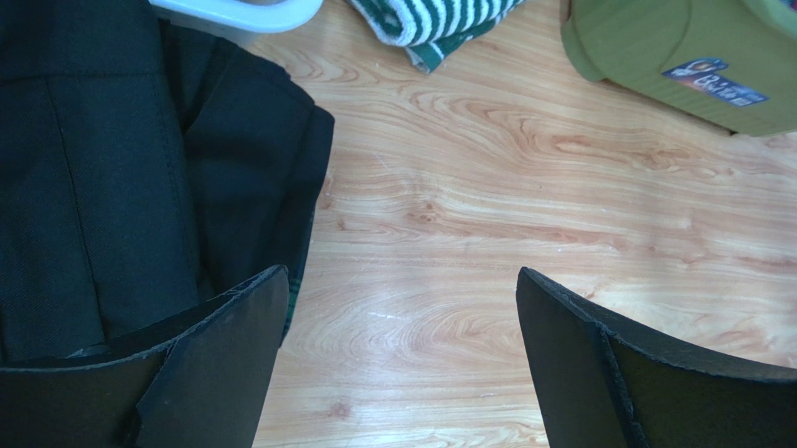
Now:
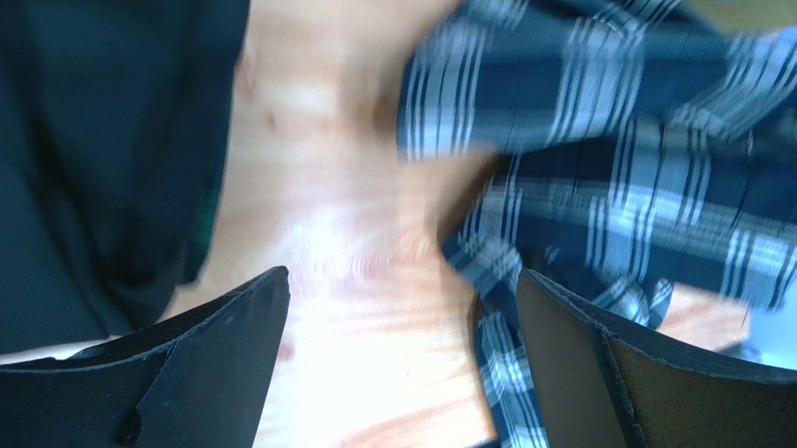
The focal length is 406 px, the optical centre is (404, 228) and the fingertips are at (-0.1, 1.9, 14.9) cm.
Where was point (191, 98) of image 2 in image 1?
[288, 216]
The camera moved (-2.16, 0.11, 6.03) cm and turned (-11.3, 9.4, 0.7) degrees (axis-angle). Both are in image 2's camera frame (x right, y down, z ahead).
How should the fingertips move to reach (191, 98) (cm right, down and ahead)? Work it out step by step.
Same point in image 1: (288, 216)
Lens distortion: small
Without the rotation = (288, 216) rotated by (11.3, -9.4, -0.7) degrees = (207, 133)
Disparity in y = 133 - 98 = 35 px
Pixels from centre = 133 - 228 = -95 px
Depth = (focal length * move down - pixels from centre * move ahead) / disparity = (406 * 0.11 - (-95) * 6.03) / 35 = (44.66 - (-572.85)) / 35 = 617.51 / 35 = 17.6 cm
Right of the camera = (x - centre x) * depth / focal length = (191 - 404) * 17.6 / 406 = -9.2 cm
Down from the camera = (y - centre y) * depth / focal length = (98 - 228) * 17.6 / 406 = -5.6 cm
Offset = (right, down, depth) - fingertips = (-9.2, -5.6, 17.6) - (-0.1, 1.9, 14.9) = (-9.1, -7.5, 2.7) cm
Between the fingers? no
